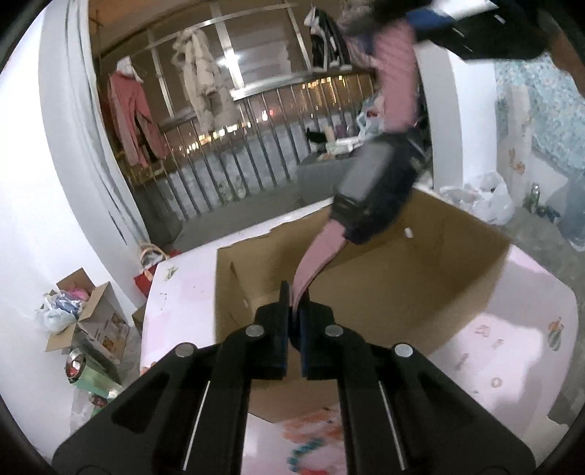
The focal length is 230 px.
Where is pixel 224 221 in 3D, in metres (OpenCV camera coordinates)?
(-0.624, -0.105, 1.954)

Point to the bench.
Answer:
(512, 351)

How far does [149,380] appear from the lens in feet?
0.170

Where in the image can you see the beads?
(310,444)

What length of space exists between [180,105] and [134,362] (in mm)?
2291

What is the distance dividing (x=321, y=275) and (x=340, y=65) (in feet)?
5.703

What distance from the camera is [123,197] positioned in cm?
102.9

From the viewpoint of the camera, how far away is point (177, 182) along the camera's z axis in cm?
208.7

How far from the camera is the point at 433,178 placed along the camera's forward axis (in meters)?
1.364

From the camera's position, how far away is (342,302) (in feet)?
1.018

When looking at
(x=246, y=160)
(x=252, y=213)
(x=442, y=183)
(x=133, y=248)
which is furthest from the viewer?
(x=246, y=160)

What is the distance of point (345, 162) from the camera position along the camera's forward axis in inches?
44.60

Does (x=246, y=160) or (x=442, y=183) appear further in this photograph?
(x=246, y=160)

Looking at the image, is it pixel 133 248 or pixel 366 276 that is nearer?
pixel 366 276

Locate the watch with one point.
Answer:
(373, 194)

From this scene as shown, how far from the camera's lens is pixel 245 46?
5.569 ft

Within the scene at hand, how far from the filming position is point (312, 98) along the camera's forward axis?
1.962 m

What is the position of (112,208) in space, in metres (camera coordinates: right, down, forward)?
(-1.045, -0.141, 0.973)

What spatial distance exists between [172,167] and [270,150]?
3.392 ft

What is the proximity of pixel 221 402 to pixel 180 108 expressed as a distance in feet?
8.306
